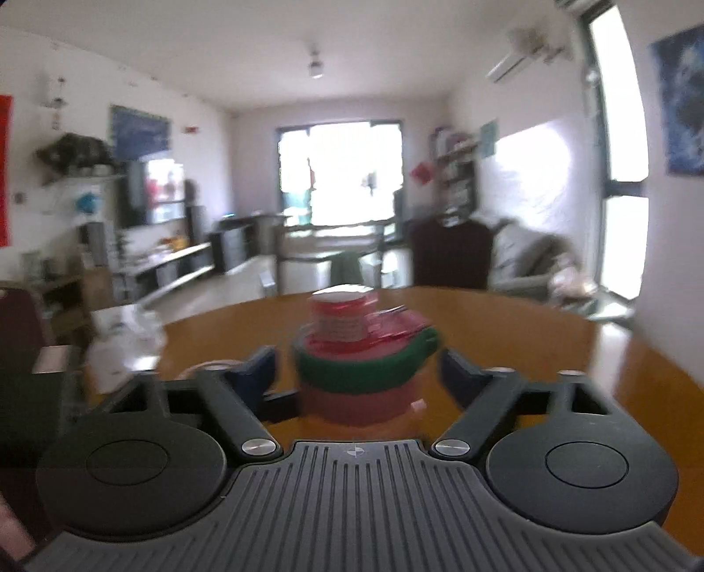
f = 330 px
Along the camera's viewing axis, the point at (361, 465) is 5.1 cm out.
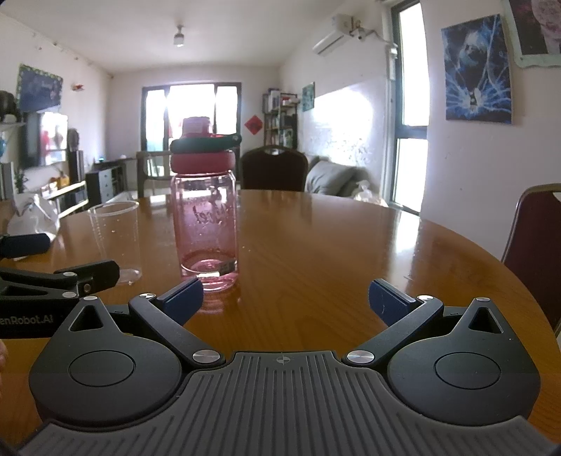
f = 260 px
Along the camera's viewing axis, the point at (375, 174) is 224.4 cm out.
